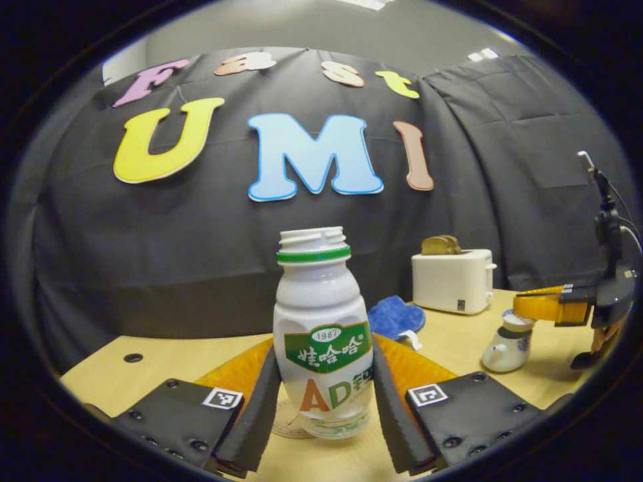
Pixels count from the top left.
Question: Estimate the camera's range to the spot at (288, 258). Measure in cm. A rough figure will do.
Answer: Around 10 cm.

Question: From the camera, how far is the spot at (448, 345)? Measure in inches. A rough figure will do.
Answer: 11 in or so.

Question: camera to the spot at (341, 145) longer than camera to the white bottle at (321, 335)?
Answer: yes

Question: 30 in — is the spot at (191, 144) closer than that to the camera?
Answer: yes

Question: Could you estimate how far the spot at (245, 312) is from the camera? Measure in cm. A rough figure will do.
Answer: I'd say 45 cm.

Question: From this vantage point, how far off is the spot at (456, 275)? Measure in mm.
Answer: Depth: 430 mm.

